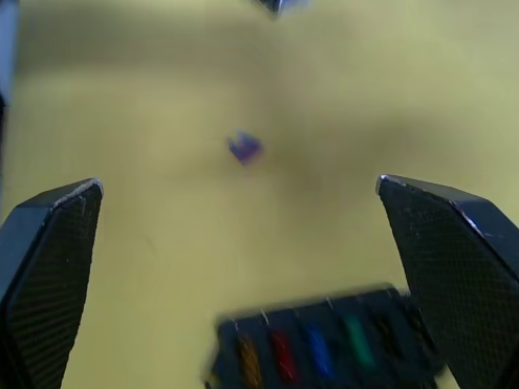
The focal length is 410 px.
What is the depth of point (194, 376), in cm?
18.5
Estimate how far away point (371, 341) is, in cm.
16.9
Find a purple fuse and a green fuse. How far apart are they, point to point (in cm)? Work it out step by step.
Purple fuse: pixel (244, 147), depth: about 25.4 cm
Green fuse: pixel (357, 335), depth: about 17.1 cm
Gap across the image: about 8.9 cm
Depth gap = 25.4 - 17.1 = 8.3 cm
Distance = sqrt(gap across the image^2 + depth gap^2) = sqrt(8.9^2 + 8.3^2) = 12.2 cm
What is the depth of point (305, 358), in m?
0.17
